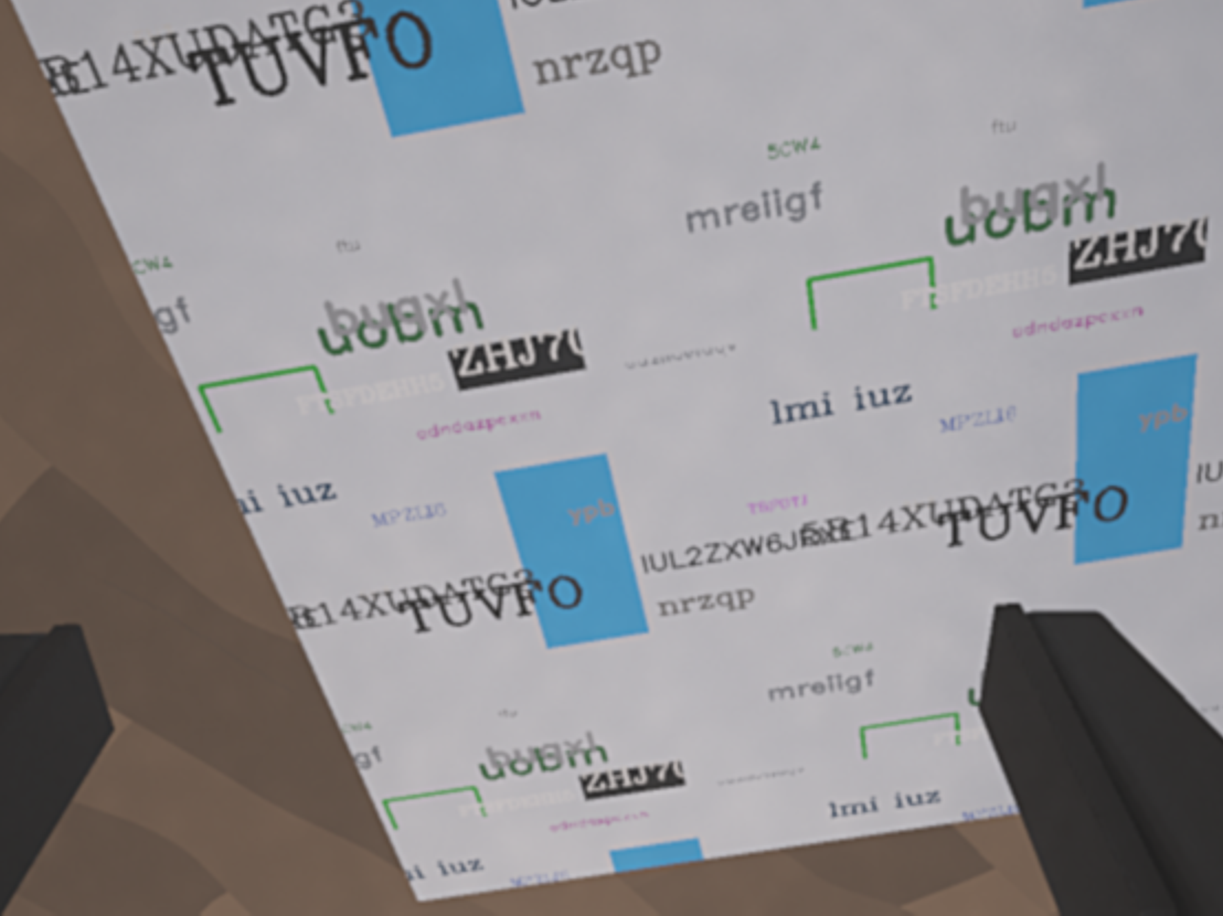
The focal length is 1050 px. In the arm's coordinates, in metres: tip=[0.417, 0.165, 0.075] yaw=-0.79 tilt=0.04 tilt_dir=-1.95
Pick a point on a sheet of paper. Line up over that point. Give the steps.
Sheet of paper: pixel (731, 292)
Spot straight below the gripper: (581, 253)
Error right in the picture ≈ 0.026 m
Error up in the picture ≈ -0.008 m
Picture right, in the arm's axes = (cos(yaw), sin(yaw)) = (cos(-0.79), sin(-0.79)) = (0.704, -0.710)
Picture up, in the arm's axes = (-sin(yaw), cos(yaw)) = (0.710, 0.704)
Move = error right × picture right + error up × picture up = 0.026 × (0.704, -0.710) + (-0.008) × (0.710, 0.704) = (0.013, -0.024) m
Target = tip + move = (0.417, 0.165) + (0.013, -0.024) = (0.430, 0.141) m
Length of the move = √(0.013² + (-0.024)²) = 0.027 m
Lined up already (within 0.02 m)? 0.027 ≥ 0.02, so no
